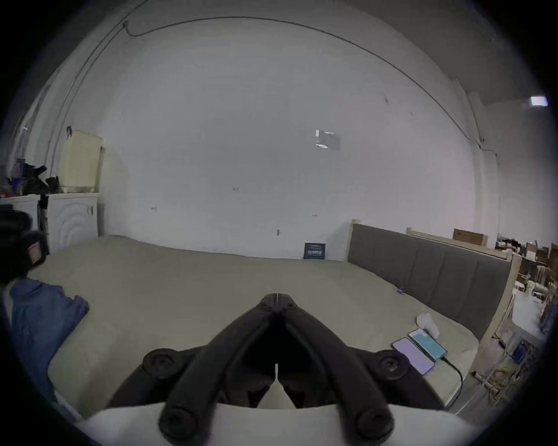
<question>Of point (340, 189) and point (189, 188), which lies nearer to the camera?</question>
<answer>Out of point (340, 189) and point (189, 188), closest to the camera is point (189, 188).</answer>
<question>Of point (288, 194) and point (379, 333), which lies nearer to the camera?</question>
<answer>Out of point (288, 194) and point (379, 333), closest to the camera is point (379, 333).</answer>
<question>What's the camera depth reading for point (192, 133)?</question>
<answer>The camera's distance to point (192, 133) comes out to 102.0 centimeters.</answer>
